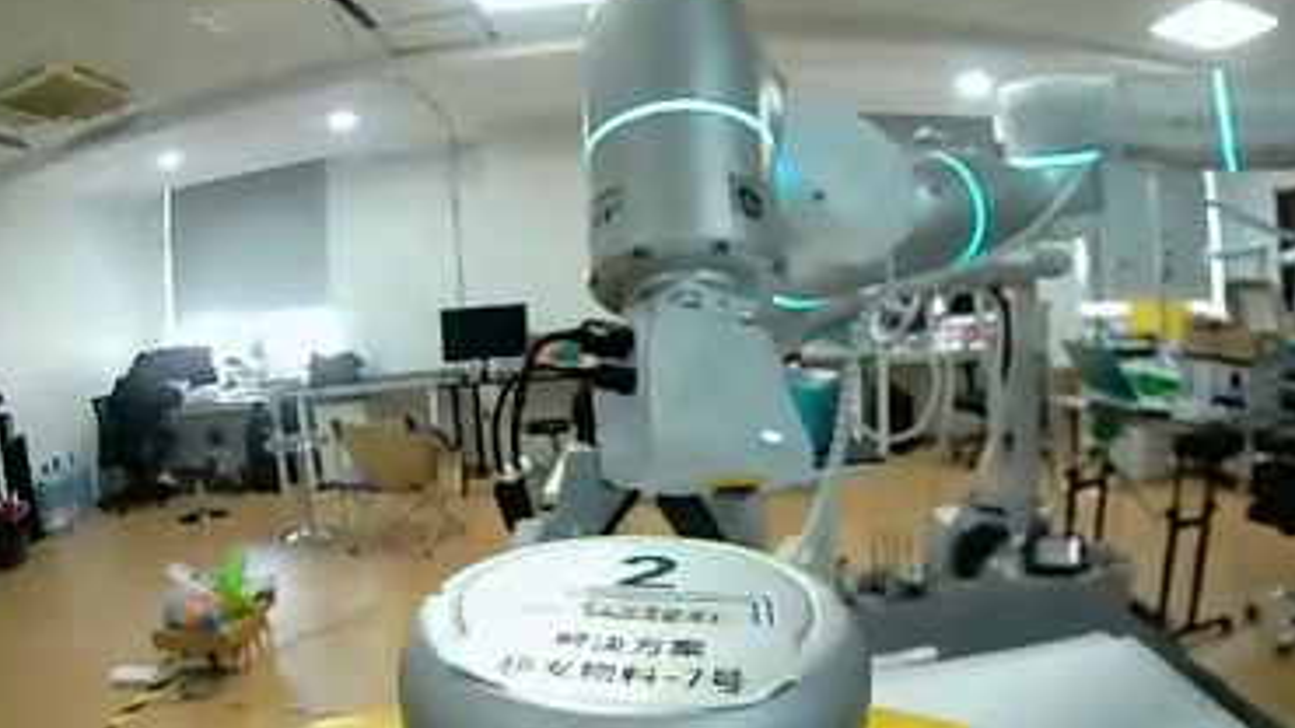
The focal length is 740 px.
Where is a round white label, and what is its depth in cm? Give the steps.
Location: (659, 628)
Edges: (456, 626), (810, 626)
Apparent size = 810 − 456 = 354 px
True size ≈ 3.7 cm
Depth = focal length × true size / apparent size = 740 × 3.7 / 354 = 7.7 cm
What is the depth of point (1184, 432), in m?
1.684
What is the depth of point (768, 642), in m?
0.071
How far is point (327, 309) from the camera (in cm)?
485.4
